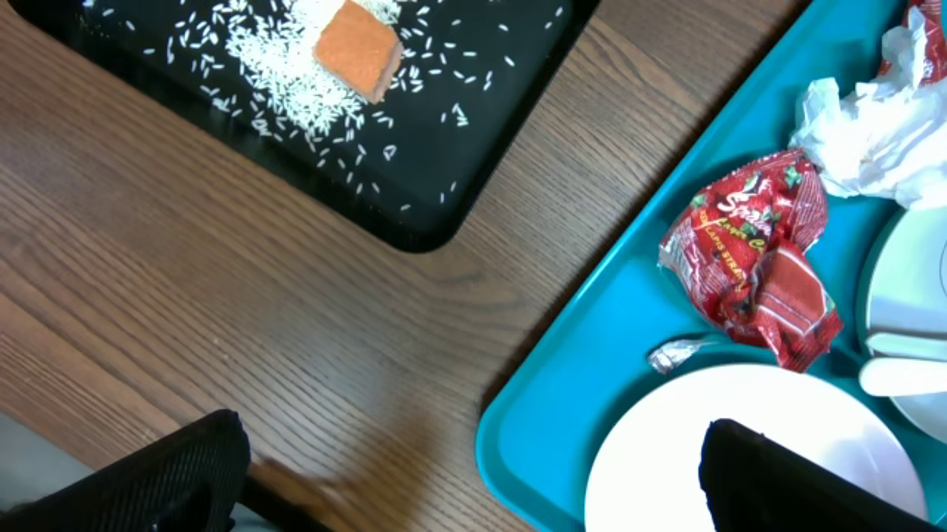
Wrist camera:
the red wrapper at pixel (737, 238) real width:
11.1 centimeters.
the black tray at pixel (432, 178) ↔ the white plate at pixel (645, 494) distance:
24.0 centimeters.
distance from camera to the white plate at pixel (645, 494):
30.4 centimeters.
